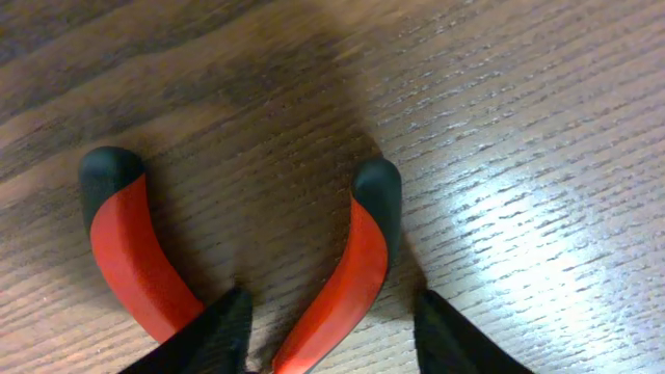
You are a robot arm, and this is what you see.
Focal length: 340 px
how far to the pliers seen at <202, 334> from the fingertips Around 3.9cm
